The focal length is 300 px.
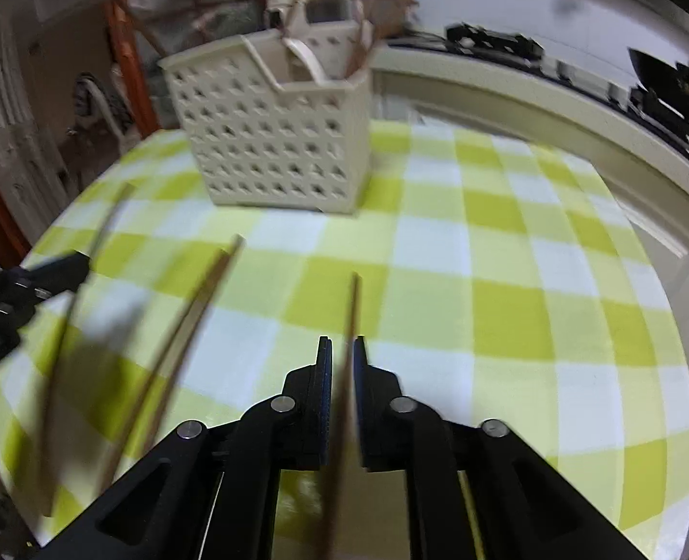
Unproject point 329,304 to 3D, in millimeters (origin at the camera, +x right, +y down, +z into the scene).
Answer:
(-9, 15, 183)

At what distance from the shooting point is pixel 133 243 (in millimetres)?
241

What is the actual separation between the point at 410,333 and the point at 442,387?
37 millimetres

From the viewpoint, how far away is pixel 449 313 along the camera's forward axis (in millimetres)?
173

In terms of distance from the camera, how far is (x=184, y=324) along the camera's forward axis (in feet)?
0.577

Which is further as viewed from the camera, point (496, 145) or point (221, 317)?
point (496, 145)

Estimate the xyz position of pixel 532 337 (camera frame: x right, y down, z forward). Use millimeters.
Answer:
(117, 36, 156)

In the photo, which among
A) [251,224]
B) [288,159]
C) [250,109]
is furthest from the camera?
[251,224]

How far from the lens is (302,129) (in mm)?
184

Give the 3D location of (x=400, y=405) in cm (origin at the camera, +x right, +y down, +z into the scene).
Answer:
(1.6, 3.5, 7.8)

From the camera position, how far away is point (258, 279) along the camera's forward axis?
200 mm

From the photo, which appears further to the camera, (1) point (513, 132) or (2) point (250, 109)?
(1) point (513, 132)

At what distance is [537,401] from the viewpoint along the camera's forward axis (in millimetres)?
130

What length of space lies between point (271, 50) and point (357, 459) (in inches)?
10.95

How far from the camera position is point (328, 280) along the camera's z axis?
195mm

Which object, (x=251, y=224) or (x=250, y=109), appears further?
(x=251, y=224)

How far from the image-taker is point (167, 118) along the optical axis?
3.209 ft

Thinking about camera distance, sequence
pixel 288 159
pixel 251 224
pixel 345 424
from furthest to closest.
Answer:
pixel 251 224 > pixel 288 159 > pixel 345 424

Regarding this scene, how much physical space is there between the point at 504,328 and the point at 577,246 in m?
0.131

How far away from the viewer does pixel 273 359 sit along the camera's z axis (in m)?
0.160

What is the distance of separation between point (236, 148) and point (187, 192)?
4.94 inches

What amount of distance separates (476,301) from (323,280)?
10.1 cm

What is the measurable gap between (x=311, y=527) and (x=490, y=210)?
0.264m
